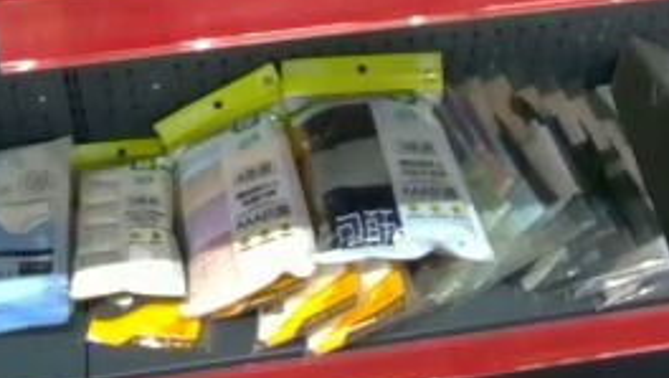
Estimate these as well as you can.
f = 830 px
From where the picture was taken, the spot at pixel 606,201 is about 0.798 m away.
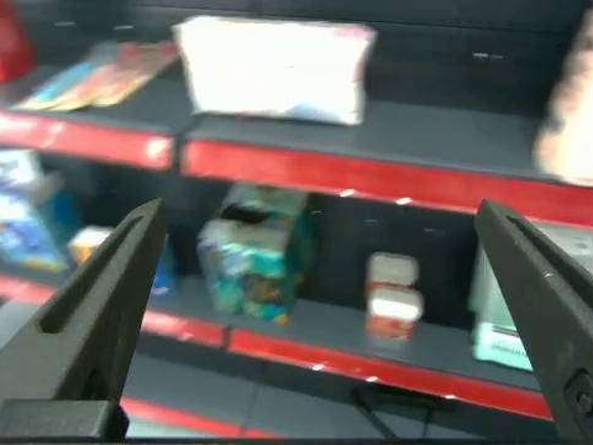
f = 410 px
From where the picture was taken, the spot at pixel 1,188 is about 0.696 m away.
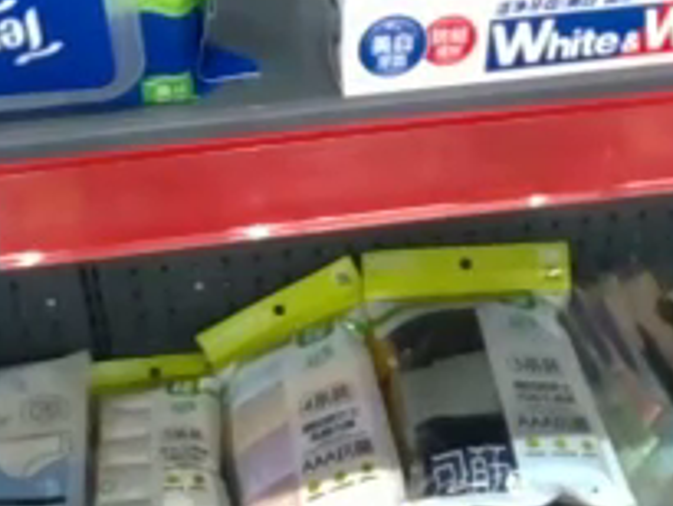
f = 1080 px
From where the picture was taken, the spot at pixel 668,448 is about 0.747 m away.
